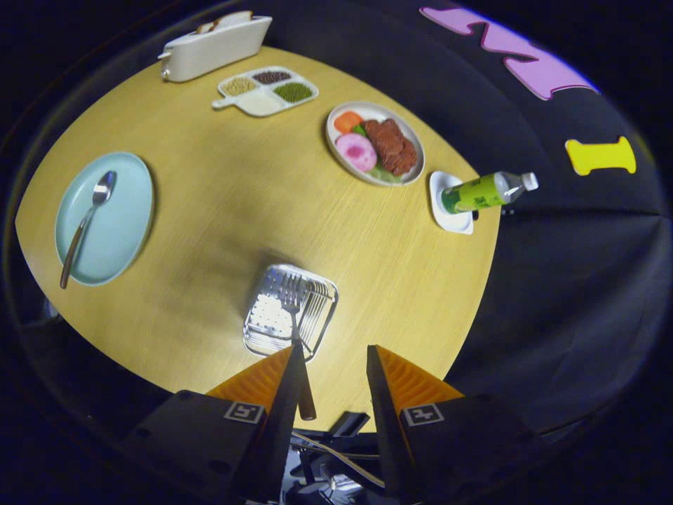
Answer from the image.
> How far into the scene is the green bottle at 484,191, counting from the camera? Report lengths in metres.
0.312
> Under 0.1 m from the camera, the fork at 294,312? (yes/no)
No
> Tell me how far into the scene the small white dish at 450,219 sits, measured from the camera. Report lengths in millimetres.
416
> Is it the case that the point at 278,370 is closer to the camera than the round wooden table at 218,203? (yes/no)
Yes
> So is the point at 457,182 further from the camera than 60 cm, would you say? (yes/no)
No
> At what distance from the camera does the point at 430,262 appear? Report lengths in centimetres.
39.1
